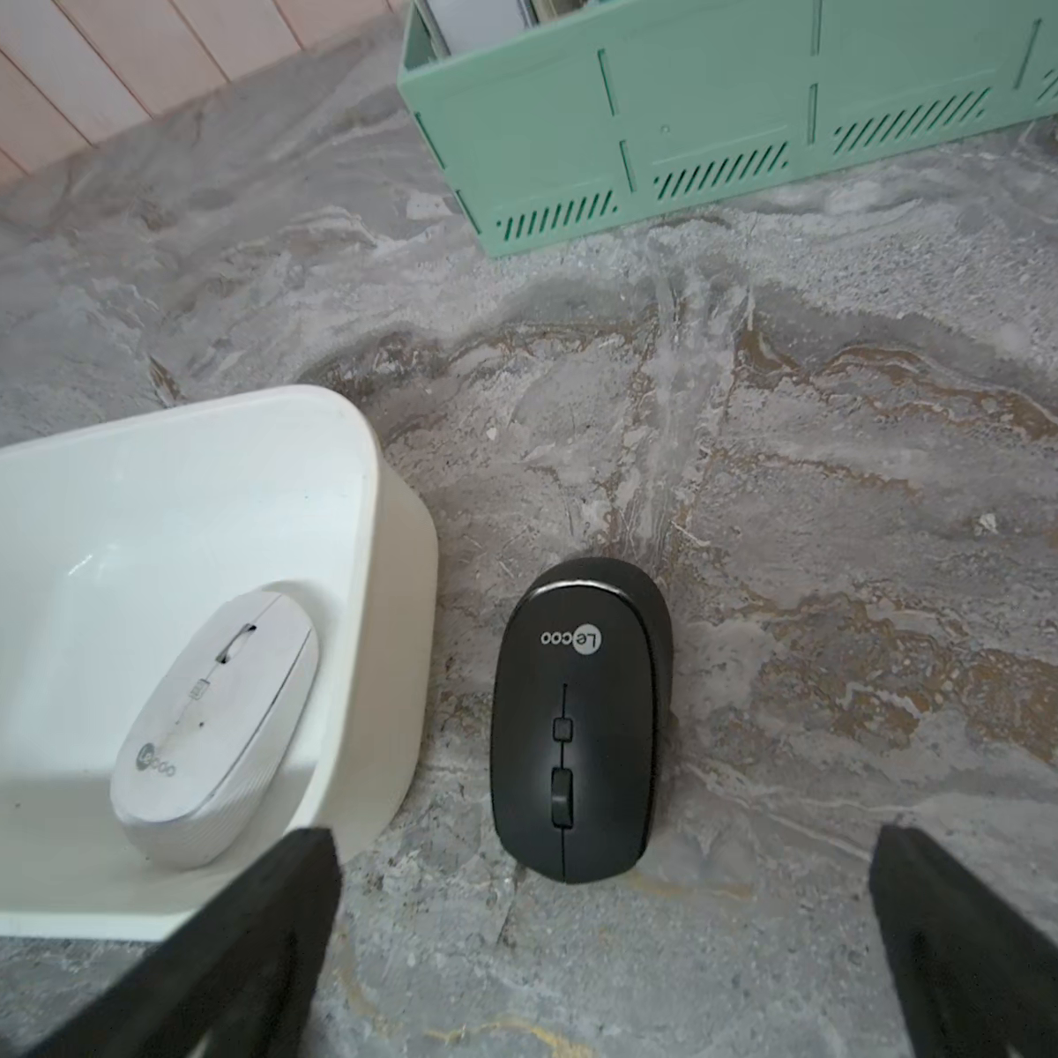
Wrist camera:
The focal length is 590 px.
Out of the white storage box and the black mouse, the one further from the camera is the white storage box.
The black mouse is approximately 5.7 centimeters in width.
